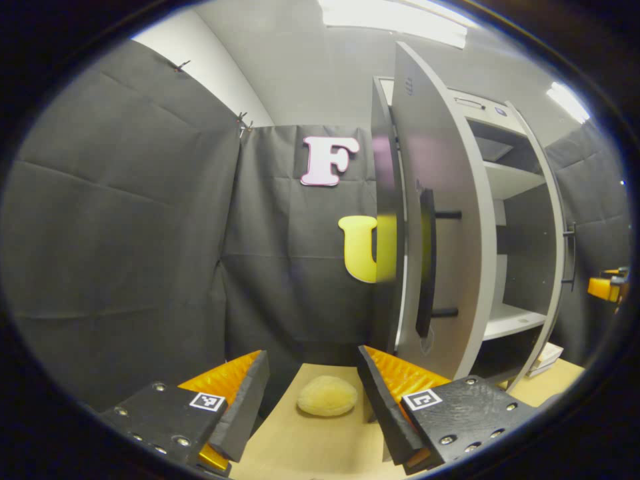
Prompt: How far into the scene is the grey cabinet at (487, 220), counting from the camera?
Response: 0.133 metres

Prompt: What's the as-the-crow-flies distance from point (343, 355) to the grey cabinet at (487, 220)?
Response: 0.954 metres

Prompt: Please compare point (397, 173) and point (197, 162) and say which is nearer to the camera.
Response: Point (397, 173)

